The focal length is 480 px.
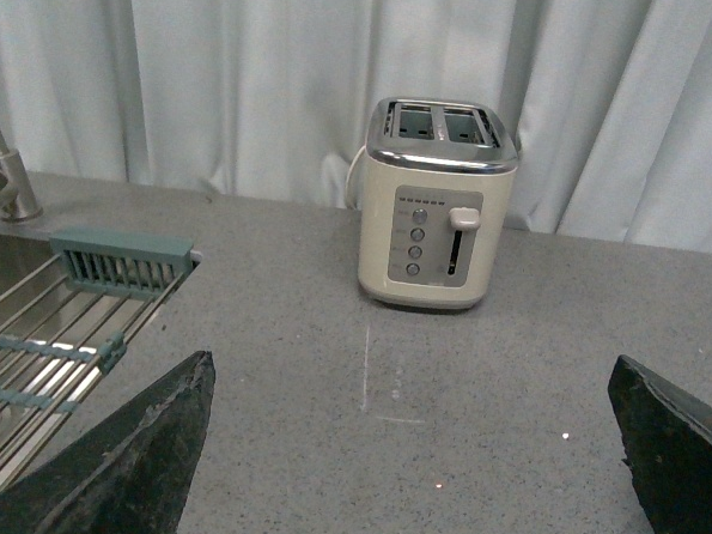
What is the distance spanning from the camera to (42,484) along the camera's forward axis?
0.063 meters

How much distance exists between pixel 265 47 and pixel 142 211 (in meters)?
0.300

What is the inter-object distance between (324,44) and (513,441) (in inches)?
21.35

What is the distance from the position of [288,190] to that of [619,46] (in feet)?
1.620

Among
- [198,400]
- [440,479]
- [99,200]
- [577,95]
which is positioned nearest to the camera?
[198,400]

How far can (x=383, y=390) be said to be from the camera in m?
0.434

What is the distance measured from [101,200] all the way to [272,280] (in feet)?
1.194

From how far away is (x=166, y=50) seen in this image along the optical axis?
2.231 feet

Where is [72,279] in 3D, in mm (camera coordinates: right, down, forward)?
(-397, 18, 671)

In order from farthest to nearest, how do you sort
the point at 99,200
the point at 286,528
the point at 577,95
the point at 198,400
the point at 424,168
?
the point at 99,200 → the point at 577,95 → the point at 424,168 → the point at 286,528 → the point at 198,400

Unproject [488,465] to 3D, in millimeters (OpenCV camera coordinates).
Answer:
(106, 158, 373)

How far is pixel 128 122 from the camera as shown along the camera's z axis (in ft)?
2.540

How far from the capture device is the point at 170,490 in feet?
0.267

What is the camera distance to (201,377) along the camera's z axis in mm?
92

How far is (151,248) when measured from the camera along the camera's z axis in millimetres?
627

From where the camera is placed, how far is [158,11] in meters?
0.652

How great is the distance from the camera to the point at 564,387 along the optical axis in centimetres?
44.8

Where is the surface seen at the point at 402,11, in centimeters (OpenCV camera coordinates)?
(5.9, -32.0, 60.5)

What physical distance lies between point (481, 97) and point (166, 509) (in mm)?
639

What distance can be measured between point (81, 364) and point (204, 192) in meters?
0.361

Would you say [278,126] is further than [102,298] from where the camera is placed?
Yes

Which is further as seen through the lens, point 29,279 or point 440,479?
point 29,279

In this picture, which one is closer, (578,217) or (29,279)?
(29,279)
